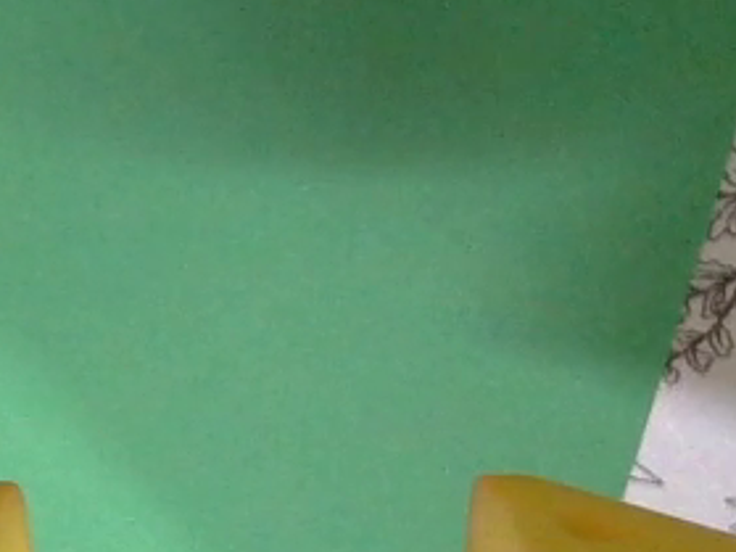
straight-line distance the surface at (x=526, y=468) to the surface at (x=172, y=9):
6cm
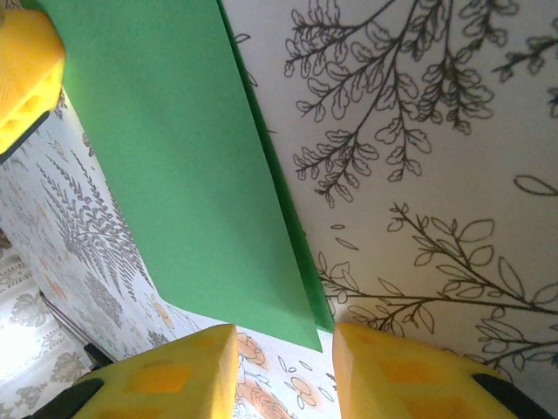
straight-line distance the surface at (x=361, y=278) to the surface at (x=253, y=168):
4cm
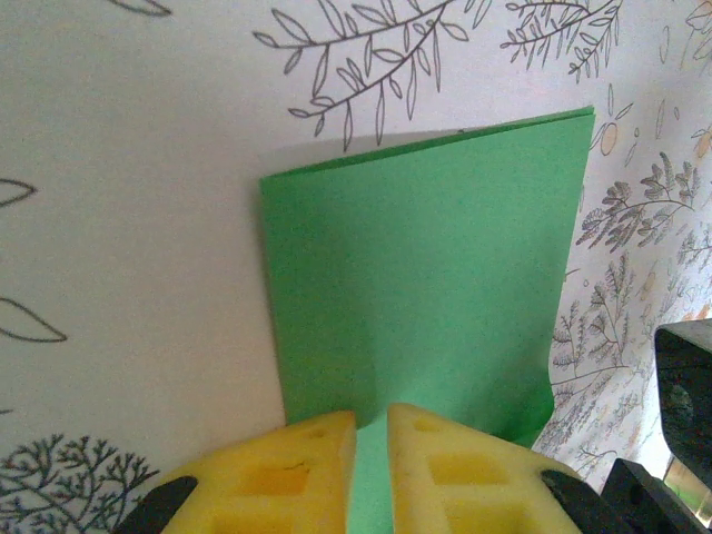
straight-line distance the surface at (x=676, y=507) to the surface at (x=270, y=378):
14cm
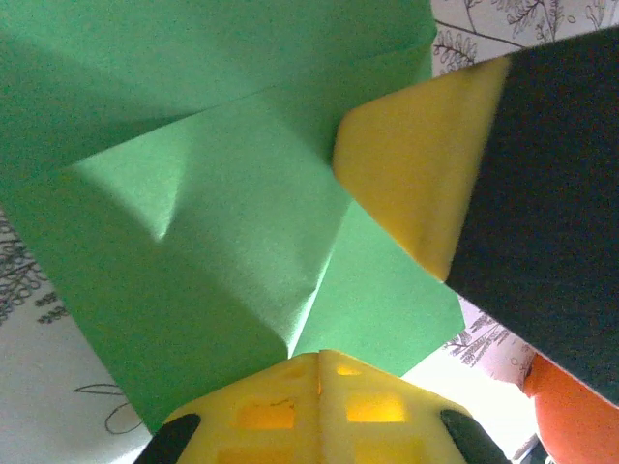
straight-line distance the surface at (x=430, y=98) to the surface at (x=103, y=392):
8cm
